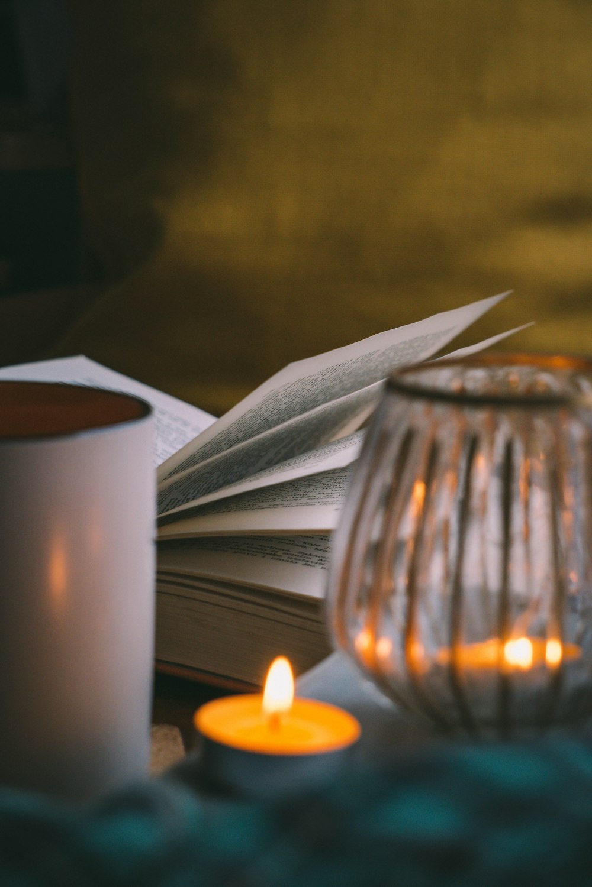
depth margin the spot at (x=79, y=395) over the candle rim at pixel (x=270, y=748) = 55 mm
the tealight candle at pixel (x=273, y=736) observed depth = 351 mm
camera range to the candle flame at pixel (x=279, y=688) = 357 mm
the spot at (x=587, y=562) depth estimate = 355 mm
